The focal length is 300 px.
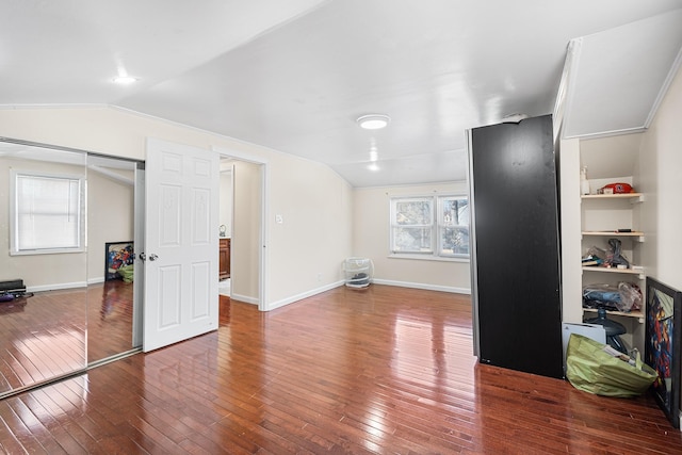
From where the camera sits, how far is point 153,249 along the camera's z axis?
10.0 ft

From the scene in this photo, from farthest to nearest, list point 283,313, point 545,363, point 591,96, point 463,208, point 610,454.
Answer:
1. point 463,208
2. point 283,313
3. point 545,363
4. point 591,96
5. point 610,454

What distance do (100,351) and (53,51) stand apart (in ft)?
8.90

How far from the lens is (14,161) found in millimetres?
2348

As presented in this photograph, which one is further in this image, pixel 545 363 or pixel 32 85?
pixel 545 363

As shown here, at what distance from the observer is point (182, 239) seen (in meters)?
3.30

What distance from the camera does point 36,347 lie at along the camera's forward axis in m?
2.74

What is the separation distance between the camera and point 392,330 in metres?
3.66

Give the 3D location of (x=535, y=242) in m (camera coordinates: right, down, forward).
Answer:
(1.66, 0.13, 2.57)

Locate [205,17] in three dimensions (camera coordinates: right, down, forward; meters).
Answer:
(-0.62, -0.97, 1.39)

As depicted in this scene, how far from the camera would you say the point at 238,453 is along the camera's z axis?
168 cm

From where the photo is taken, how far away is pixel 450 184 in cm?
571

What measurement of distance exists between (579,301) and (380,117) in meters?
2.46

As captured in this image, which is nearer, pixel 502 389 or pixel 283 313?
pixel 502 389

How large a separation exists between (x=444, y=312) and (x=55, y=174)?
467 centimetres

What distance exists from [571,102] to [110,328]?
494 centimetres

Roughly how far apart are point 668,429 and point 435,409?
1383mm

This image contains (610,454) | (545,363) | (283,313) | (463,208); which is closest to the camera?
(610,454)

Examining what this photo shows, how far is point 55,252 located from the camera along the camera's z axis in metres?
2.73

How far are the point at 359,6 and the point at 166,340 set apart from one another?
339cm

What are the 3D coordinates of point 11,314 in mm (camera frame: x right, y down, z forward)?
(-2732, 724, 2500)

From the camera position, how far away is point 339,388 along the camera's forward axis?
236 centimetres

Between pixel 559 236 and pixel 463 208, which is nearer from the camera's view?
pixel 559 236
